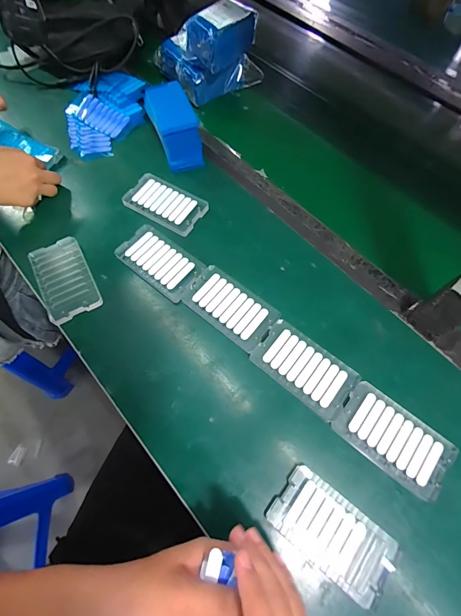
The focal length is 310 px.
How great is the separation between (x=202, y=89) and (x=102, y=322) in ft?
1.534

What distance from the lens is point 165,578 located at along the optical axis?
0.793 ft

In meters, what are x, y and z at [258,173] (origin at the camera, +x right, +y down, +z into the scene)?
(0.047, -0.226, 0.520)

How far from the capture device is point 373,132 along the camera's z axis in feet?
1.792

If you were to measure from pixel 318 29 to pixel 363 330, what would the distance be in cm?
77.0

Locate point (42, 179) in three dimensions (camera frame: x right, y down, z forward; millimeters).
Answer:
(-288, -196, 474)

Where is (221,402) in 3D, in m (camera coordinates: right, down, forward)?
(-0.011, 0.114, 0.374)

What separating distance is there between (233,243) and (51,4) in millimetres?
714

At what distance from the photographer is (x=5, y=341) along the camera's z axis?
75.8 centimetres

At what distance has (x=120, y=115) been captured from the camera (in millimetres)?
572

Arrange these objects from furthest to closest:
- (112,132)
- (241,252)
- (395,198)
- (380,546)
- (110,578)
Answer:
(112,132), (395,198), (241,252), (380,546), (110,578)

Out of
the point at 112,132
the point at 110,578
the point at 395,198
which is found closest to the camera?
the point at 110,578

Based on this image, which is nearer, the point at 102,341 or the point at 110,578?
the point at 110,578

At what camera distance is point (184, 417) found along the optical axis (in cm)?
36.9

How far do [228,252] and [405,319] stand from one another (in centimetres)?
25.8

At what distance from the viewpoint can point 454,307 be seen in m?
0.341

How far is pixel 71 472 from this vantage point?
1.008 meters

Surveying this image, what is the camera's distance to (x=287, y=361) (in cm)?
38.4

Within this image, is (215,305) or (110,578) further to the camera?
(215,305)

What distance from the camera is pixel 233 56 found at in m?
0.571

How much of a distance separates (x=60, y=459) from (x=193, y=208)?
99.1 centimetres

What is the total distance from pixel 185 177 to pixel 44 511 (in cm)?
92.6
